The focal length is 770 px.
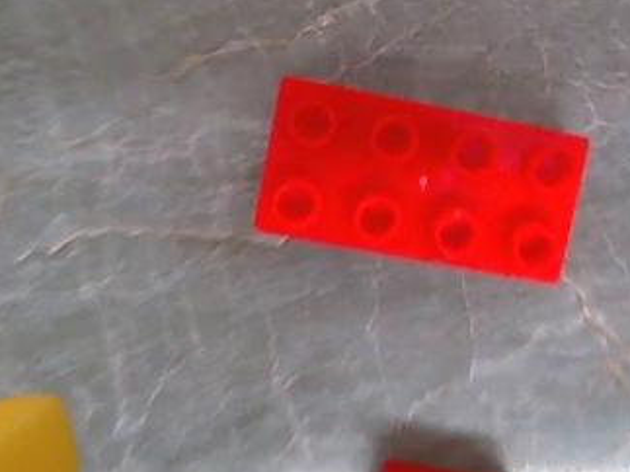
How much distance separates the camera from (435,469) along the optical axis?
18.4cm

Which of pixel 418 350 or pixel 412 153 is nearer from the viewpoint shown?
pixel 412 153

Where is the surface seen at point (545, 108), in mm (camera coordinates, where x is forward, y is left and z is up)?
(167, -52, 29)

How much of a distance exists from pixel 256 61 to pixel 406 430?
91 millimetres

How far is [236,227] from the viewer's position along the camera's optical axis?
0.175 meters

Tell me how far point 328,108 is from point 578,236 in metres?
0.068

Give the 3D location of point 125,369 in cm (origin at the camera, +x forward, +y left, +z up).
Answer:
(18.2, 4.2, -2.9)

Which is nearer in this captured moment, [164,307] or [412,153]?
[412,153]

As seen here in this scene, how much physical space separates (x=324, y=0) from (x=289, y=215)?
0.160 ft

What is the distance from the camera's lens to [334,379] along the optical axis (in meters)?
0.181

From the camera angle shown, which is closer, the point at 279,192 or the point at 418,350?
the point at 279,192

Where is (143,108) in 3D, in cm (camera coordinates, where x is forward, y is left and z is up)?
(17.1, 3.7, 2.8)

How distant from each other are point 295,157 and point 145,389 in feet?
0.222

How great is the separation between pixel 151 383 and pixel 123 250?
0.101 ft

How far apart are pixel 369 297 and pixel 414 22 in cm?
6.3

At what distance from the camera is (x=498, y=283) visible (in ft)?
0.575

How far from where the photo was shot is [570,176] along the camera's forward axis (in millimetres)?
151

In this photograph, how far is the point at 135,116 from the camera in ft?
0.562

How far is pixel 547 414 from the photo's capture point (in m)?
0.181

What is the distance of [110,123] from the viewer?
6.76 inches

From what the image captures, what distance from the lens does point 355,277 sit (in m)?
0.176
